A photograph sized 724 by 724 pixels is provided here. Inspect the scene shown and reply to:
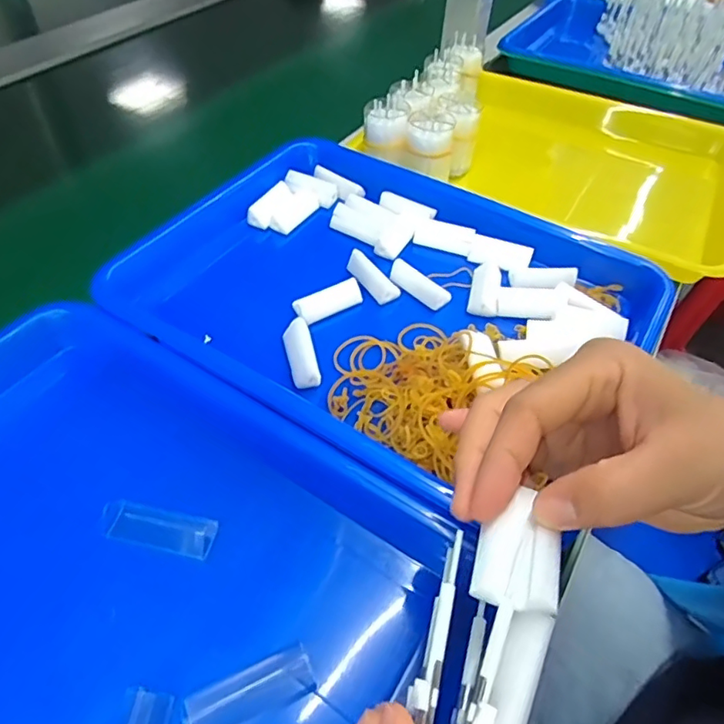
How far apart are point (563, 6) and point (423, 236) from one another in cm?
58.5

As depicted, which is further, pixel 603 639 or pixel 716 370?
pixel 716 370

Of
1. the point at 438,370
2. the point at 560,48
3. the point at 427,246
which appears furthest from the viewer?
the point at 560,48

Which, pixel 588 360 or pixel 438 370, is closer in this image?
pixel 588 360

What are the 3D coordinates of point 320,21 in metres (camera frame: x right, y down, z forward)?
(-0.167, -1.352, 2.166)

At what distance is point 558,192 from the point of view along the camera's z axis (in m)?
0.652

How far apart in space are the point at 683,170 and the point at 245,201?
0.436 metres

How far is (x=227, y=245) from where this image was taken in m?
0.432

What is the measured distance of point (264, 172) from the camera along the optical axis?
45.9 cm

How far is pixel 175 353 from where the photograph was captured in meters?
0.323

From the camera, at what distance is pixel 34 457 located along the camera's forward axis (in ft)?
1.027

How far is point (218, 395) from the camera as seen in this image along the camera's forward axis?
30.8cm

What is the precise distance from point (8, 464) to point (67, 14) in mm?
2037

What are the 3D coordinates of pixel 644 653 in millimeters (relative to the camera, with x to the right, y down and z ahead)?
(197, 204, 382)

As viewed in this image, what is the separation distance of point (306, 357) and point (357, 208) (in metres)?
0.152

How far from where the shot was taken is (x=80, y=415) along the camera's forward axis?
32.1 centimetres

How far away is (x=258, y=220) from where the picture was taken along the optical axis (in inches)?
16.79

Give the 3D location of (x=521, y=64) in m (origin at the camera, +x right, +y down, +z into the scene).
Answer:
(0.188, -0.352, 0.645)

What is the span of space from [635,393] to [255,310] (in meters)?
0.261

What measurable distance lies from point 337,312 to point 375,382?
0.066 metres

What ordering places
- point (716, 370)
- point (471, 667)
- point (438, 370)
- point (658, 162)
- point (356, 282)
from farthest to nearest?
1. point (716, 370)
2. point (658, 162)
3. point (356, 282)
4. point (438, 370)
5. point (471, 667)

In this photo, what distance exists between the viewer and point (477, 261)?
411mm

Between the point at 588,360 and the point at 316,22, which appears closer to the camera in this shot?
the point at 588,360
